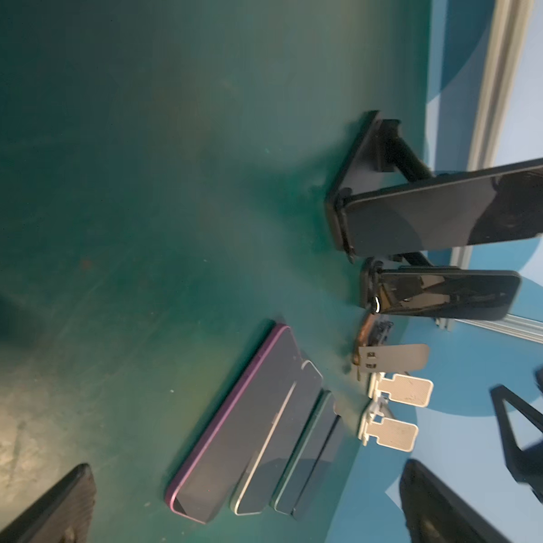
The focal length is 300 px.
From the viewpoint of this photo, the phone near <493, 204> is 8.2 in away.
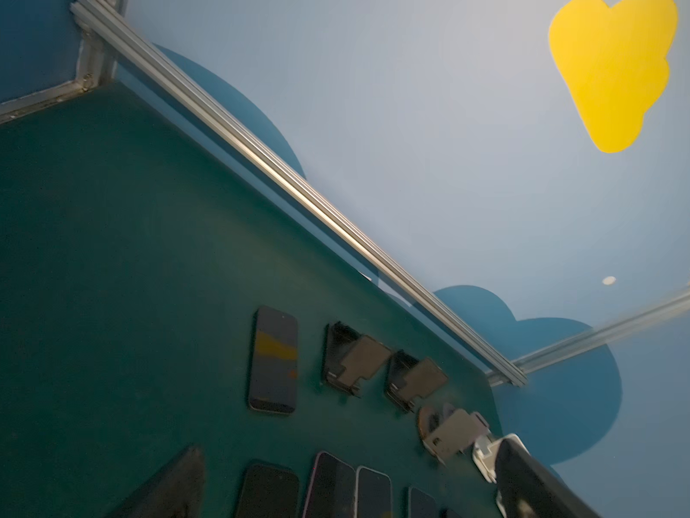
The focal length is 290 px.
From the viewpoint of this photo, the black phone stand near <357, 355> is 17.5 in away.
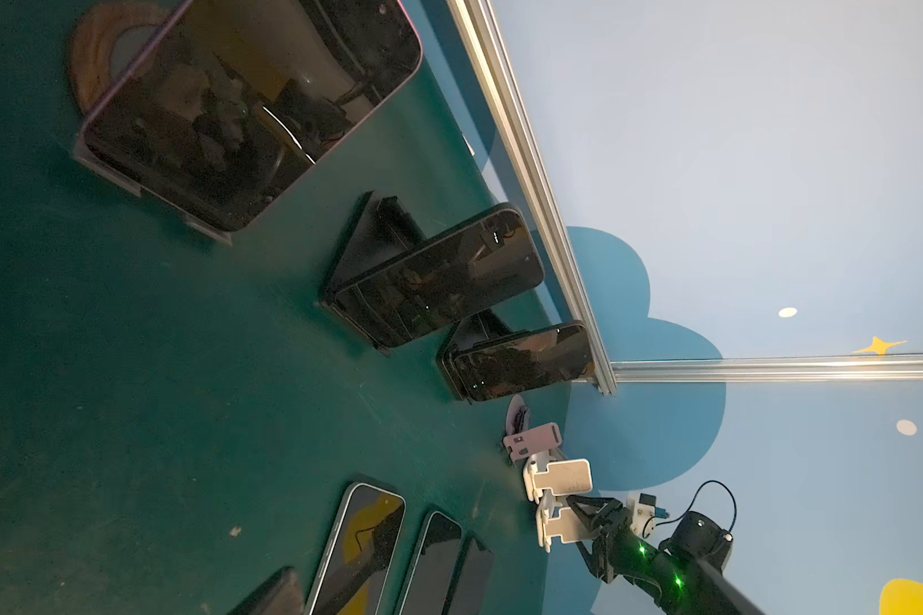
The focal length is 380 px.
From the viewpoint of this photo, the purple-rimmed black phone near <266, 69> is 6.0 in away.
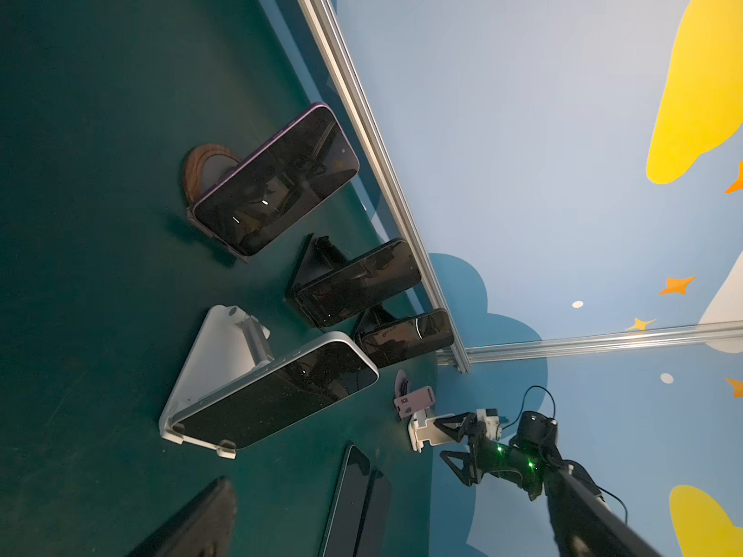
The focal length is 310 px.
From the viewpoint of this photo, the phone near <303, 163> is 10.4 in away.
